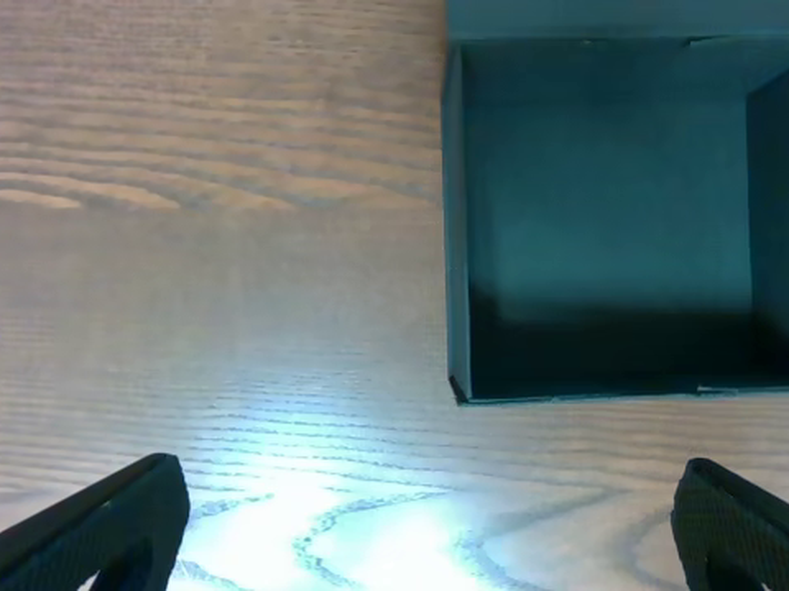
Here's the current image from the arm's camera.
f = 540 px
Question: How far do I shift left or right to line up with the lid @ (544, 25) (centimeters)? Roughly is fine. Number only. Positive means right.
Answer: 6

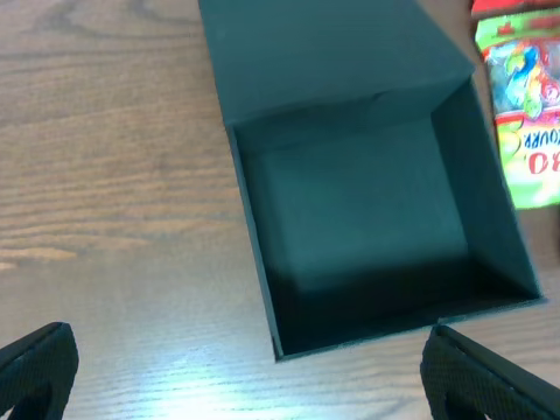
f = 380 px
Question: How far do I shift left or right to line up with the Haribo bag @ (545, 47) (centimeters)? Roughly is fine. Number only. Count right as positive.
Answer: 28

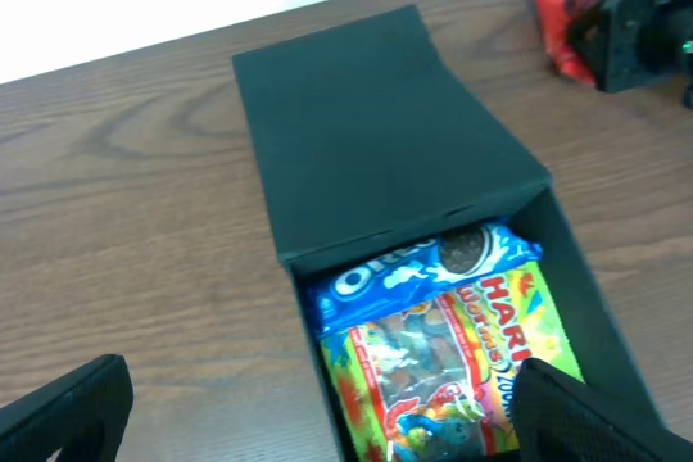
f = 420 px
Question: How far do I shift left or right to line up with the lid @ (384, 149) (centimeters)? Roughly is fine. Number only. Positive means right.
Answer: 6

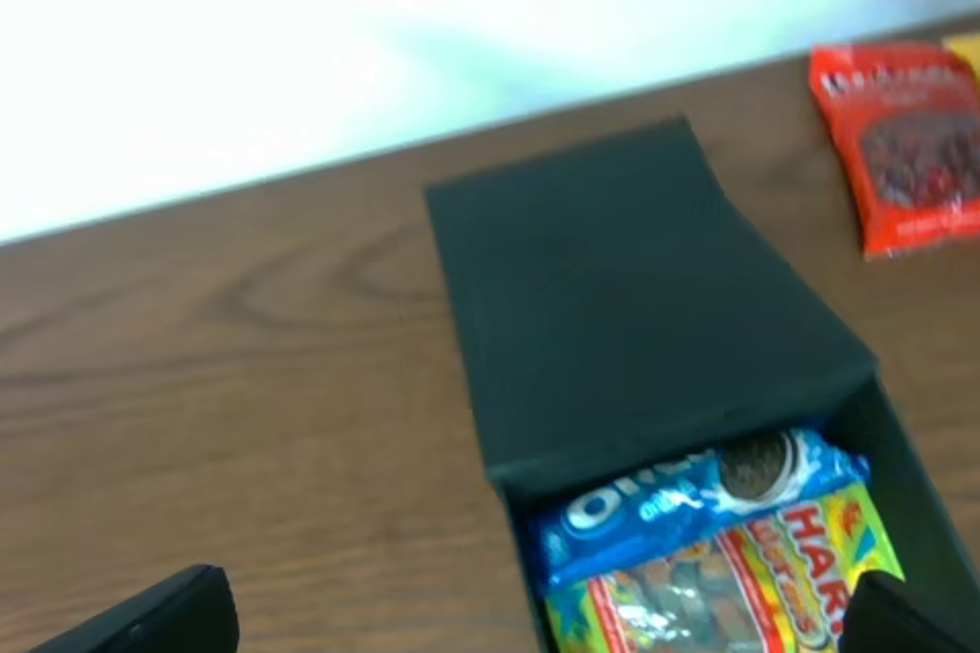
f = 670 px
Question: How far do I shift left or right to line up with the lid @ (653, 340) (centimeters)? Roughly is fine. Number only. Use signs: + is right.
Answer: 7

